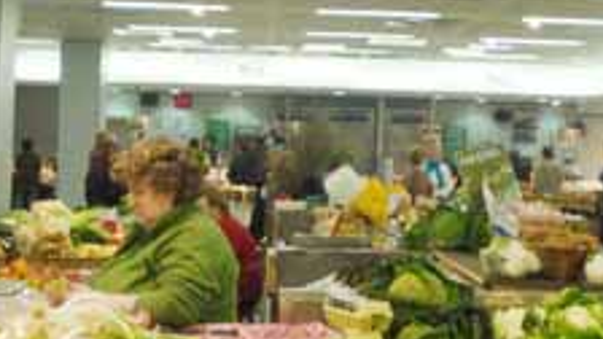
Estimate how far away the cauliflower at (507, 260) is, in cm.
533.6
